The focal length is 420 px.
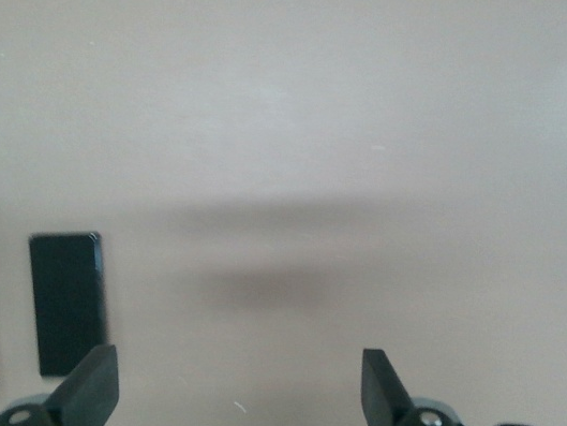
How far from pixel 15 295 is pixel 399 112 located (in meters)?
0.447

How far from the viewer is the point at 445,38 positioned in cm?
41.2

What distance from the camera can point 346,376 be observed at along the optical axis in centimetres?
45.7

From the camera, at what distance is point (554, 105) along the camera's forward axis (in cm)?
42.5

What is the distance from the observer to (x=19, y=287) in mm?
433

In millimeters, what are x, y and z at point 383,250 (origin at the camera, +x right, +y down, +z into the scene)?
(105, 39, 440)

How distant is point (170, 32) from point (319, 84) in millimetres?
156

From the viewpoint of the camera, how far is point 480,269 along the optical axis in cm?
44.6

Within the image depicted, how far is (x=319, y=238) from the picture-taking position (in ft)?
1.428

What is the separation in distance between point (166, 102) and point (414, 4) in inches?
10.39

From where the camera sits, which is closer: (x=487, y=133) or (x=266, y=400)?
(x=487, y=133)

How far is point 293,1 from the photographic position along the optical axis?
0.403 m

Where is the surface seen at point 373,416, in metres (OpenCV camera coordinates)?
(0.028, 0.064, 0.132)

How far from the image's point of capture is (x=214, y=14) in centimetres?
40.2

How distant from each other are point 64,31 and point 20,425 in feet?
1.338

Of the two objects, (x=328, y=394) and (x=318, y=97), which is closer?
(x=318, y=97)

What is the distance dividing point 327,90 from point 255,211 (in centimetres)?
14.2

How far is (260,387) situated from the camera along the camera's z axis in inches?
17.93

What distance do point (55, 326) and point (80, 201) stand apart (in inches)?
5.46

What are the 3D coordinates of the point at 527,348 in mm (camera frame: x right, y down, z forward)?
(267, 147, 459)
